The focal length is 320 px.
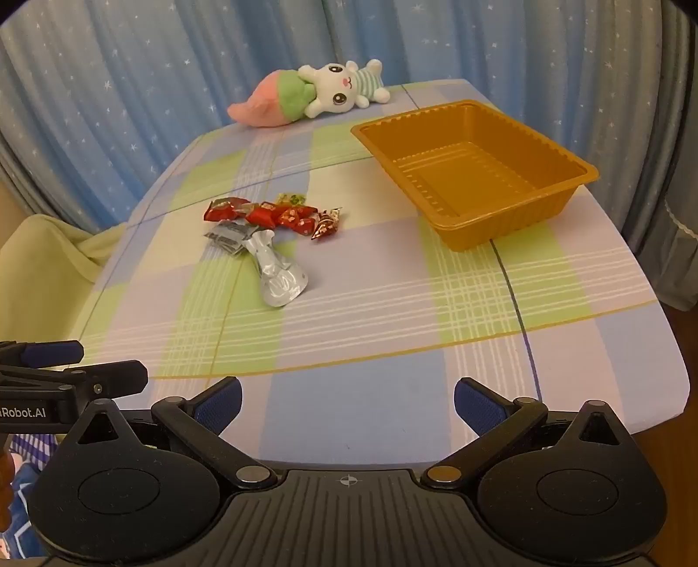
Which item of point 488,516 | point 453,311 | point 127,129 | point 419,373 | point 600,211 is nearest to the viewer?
point 488,516

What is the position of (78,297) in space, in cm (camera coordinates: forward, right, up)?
(104.1, -113.8, 1.7)

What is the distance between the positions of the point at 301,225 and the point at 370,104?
0.445m

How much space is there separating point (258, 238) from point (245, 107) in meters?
0.488

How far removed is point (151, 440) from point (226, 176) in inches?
23.31

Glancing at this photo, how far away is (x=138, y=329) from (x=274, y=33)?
87.0 centimetres

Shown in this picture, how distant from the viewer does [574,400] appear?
0.198m

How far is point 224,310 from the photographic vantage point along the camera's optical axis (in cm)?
34.6

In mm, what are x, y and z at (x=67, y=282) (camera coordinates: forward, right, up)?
(993, -1170, 81)

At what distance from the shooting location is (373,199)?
40.5 cm

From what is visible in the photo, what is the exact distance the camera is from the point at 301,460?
227 millimetres

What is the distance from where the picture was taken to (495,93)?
790 millimetres

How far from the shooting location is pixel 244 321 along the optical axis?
0.328 meters

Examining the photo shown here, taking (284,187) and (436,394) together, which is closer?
(436,394)

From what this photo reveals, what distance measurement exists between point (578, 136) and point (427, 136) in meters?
0.908

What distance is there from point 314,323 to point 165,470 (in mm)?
255

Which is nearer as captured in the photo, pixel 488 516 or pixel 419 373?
pixel 488 516

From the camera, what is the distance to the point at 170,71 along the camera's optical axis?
2.249 ft

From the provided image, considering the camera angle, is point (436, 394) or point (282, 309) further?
point (282, 309)

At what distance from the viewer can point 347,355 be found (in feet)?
0.907

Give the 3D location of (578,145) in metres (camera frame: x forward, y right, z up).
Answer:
(0.890, 0.863, 0.581)

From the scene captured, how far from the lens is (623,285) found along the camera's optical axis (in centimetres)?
23.9

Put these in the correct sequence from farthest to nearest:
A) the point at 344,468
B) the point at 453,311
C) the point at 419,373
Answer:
the point at 453,311
the point at 419,373
the point at 344,468
